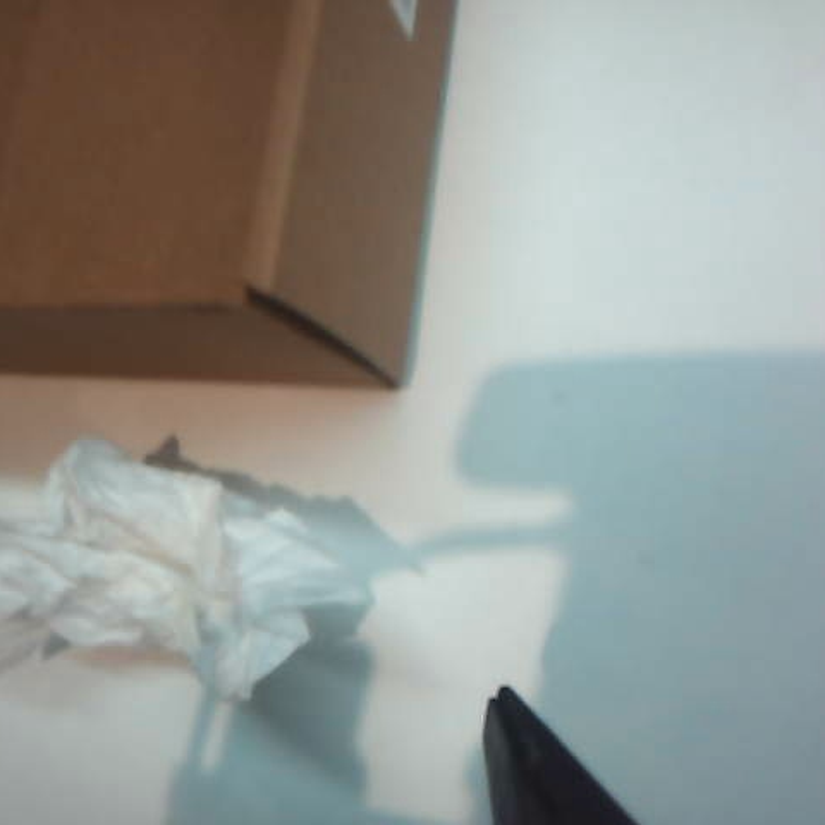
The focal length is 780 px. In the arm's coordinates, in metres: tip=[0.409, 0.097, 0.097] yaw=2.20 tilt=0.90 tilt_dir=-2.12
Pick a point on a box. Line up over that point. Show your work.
Box: pixel (100, 188)
Spot straight below the gripper: (418, 679)
Gap right in the image ≈ -0.090 m
Gap up in the image ≈ 0.128 m
Image right, in the arm's axes = (cos(yaw), sin(yaw)) = (cos(2.20), sin(2.20)) = (-0.589, 0.808)
Image up, in the arm's axes = (-sin(yaw), cos(yaw)) = (-0.808, -0.589)
Move = gap right × image right + gap up × image up = -0.090 × (-0.589, 0.808) + 0.128 × (-0.808, -0.589) = (-0.050, -0.148) m
Target = tip + move = (0.409, 0.097) + (-0.050, -0.148) = (0.359, -0.051) m
Distance to move = √((-0.050)² + (-0.148)²) = 0.156 m
Already lined up (within 0.02 m)? 0.156 ≥ 0.02, so no
